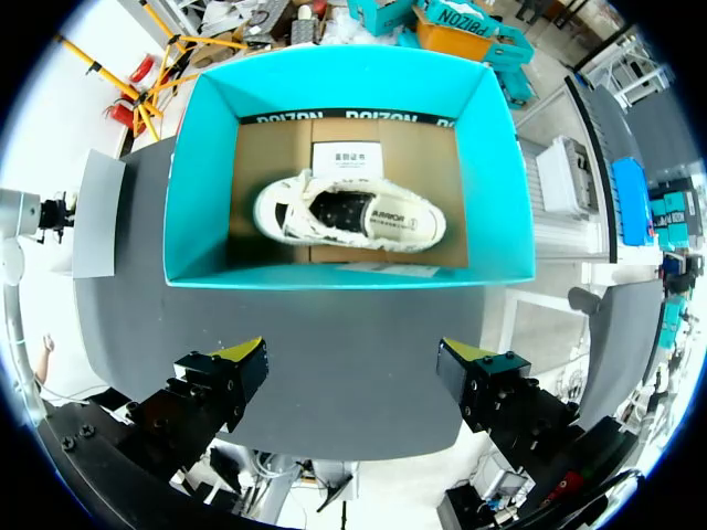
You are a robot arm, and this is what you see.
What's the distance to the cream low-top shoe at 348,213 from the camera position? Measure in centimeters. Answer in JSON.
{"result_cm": 27.3}
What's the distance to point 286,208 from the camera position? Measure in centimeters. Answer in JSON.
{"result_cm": 28.0}
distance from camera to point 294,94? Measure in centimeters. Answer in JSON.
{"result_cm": 27.4}
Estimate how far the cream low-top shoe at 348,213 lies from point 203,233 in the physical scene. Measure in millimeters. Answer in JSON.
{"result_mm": 197}
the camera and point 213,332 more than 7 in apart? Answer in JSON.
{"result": true}
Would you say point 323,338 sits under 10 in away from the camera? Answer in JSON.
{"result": false}
